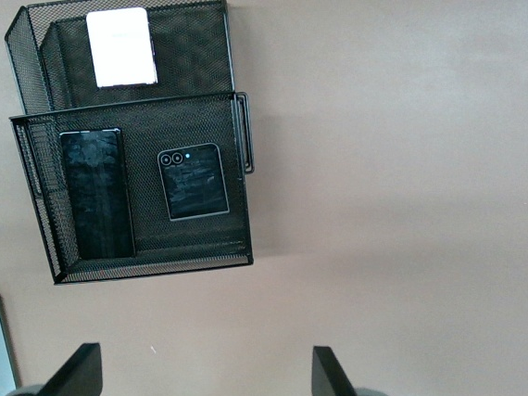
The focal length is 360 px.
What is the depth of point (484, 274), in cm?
58.9
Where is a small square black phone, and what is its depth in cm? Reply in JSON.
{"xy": [191, 171], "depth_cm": 42.4}
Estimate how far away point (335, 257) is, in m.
0.583
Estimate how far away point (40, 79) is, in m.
0.445
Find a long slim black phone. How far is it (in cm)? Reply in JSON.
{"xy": [93, 153], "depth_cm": 41.2}
